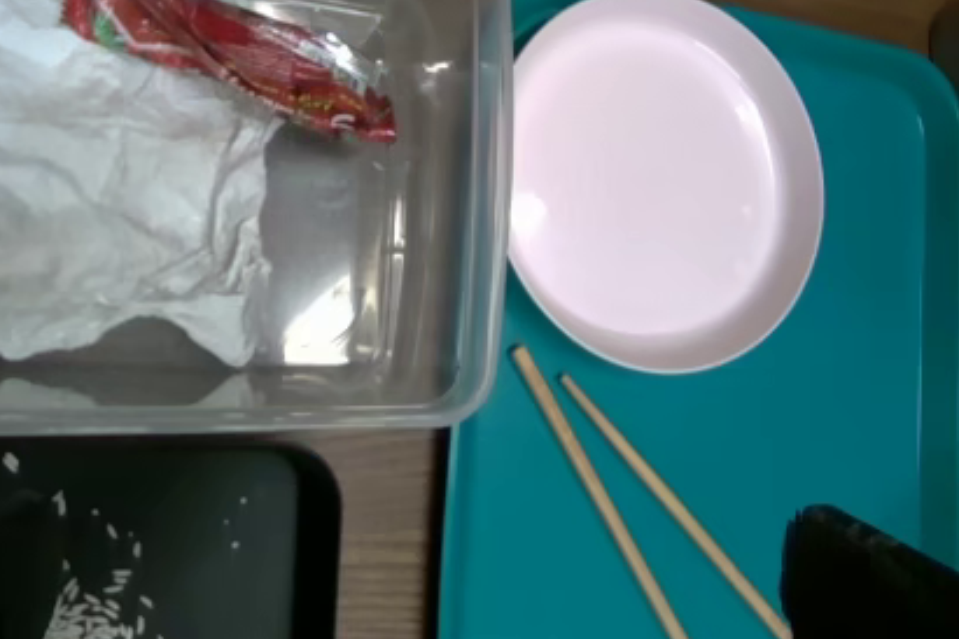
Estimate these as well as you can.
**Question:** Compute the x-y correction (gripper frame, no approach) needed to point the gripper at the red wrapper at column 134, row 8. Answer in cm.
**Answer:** The gripper should go 10.9 centimetres to the left and 3.5 centimetres up.

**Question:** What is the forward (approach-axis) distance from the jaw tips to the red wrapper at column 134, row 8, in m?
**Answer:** 0.225 metres or so.

